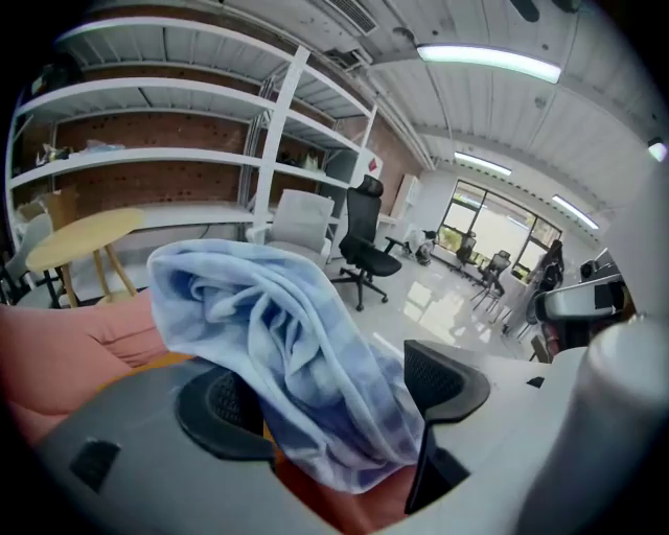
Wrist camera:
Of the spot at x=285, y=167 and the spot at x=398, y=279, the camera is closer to the spot at x=285, y=167.
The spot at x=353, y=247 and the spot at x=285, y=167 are 3 feet apart.
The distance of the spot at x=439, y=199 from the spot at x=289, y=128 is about 15 feet.
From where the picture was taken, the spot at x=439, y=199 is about 13 feet away.
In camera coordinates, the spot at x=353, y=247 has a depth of 4 feet.
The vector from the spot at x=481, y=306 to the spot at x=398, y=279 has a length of 6 feet.
